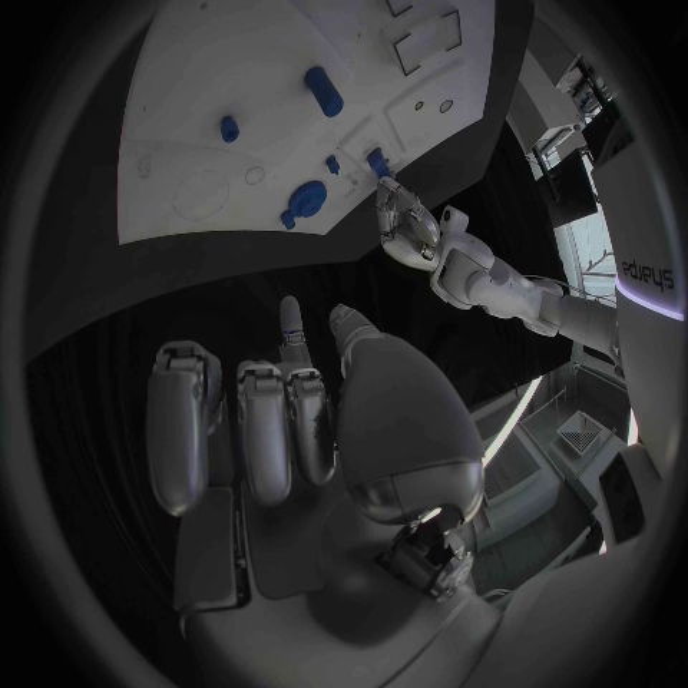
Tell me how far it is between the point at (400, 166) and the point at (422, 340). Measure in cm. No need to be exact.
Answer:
Roughly 85 centimeters.
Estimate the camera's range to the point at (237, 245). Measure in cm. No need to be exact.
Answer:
About 28 centimeters.
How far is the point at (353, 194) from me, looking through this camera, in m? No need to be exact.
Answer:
Roughly 0.33 meters.
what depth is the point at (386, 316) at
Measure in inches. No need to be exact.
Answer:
Maybe 39 inches.
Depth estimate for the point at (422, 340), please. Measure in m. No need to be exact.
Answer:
The camera is 1.03 meters from the point at (422, 340).
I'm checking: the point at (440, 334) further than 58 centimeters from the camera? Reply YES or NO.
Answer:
YES
